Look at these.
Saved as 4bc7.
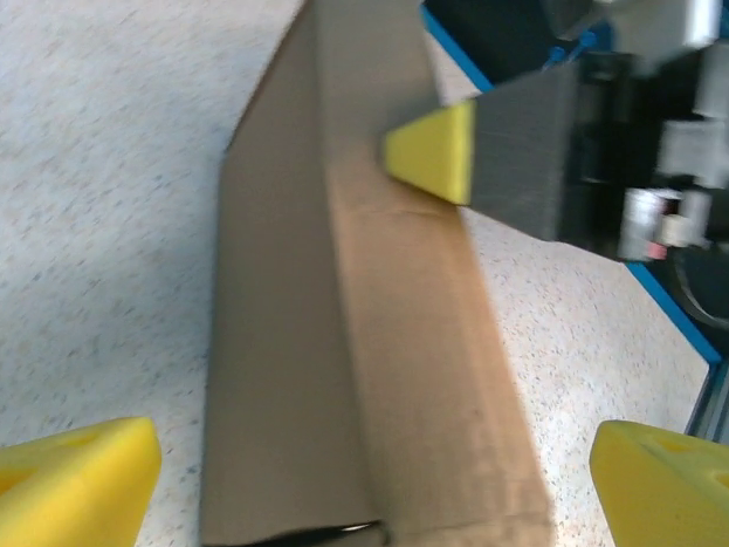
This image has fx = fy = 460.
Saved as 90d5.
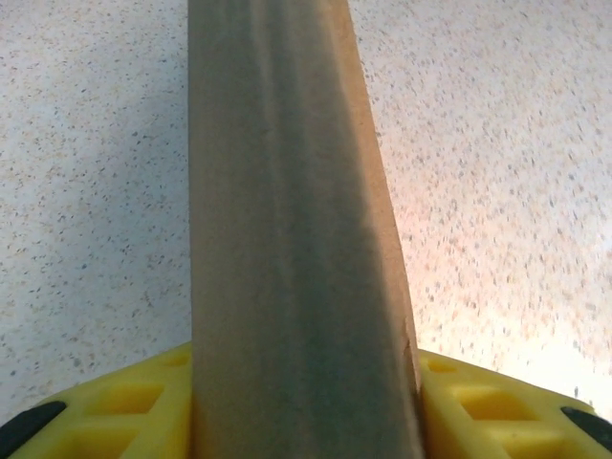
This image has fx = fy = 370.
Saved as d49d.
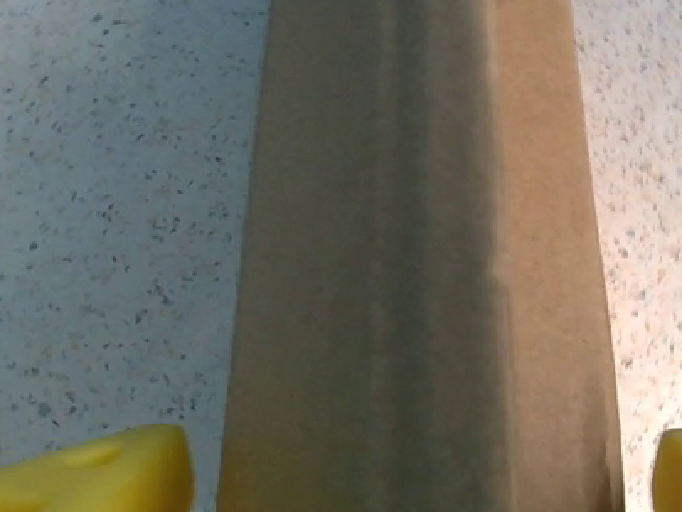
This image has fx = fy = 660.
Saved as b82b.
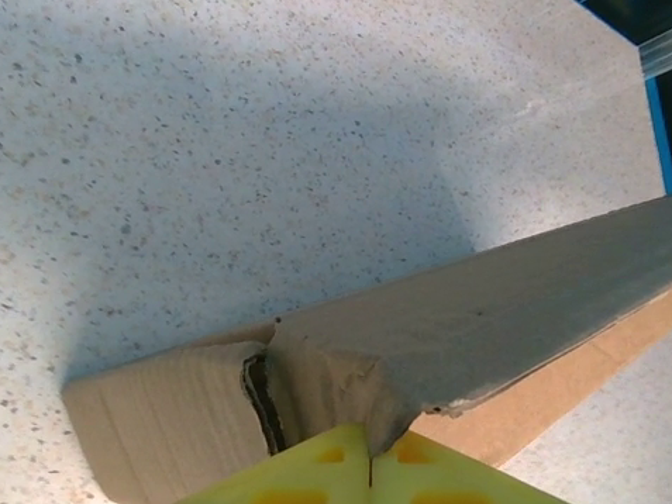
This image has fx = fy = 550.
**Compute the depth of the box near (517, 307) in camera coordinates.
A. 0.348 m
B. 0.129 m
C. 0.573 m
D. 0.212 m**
B. 0.129 m

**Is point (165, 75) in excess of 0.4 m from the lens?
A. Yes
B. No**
B. No

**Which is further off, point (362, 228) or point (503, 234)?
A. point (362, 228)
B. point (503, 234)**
B. point (503, 234)

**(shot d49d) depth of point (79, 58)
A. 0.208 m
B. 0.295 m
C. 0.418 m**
B. 0.295 m

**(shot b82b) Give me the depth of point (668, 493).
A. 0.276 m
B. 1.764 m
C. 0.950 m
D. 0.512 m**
D. 0.512 m

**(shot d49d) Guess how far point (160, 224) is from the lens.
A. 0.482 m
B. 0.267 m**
B. 0.267 m

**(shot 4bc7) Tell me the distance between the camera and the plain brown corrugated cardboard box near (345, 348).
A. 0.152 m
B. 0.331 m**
A. 0.152 m

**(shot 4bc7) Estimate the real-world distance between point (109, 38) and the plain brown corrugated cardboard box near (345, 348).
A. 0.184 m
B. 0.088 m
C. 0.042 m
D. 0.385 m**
D. 0.385 m

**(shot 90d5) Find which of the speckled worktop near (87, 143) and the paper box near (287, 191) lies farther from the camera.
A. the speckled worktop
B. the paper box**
A. the speckled worktop

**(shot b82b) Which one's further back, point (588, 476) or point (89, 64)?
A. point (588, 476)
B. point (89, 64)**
A. point (588, 476)

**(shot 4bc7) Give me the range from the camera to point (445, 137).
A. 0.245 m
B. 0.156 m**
B. 0.156 m

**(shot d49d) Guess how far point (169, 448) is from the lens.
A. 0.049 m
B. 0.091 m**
B. 0.091 m

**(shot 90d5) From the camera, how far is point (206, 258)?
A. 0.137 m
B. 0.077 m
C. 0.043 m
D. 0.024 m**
B. 0.077 m

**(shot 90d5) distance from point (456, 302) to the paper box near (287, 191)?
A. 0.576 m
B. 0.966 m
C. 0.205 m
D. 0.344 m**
C. 0.205 m

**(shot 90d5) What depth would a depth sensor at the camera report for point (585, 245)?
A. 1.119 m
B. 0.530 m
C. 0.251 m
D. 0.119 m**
C. 0.251 m

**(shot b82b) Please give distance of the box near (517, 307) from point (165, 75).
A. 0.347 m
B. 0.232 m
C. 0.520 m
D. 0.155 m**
B. 0.232 m

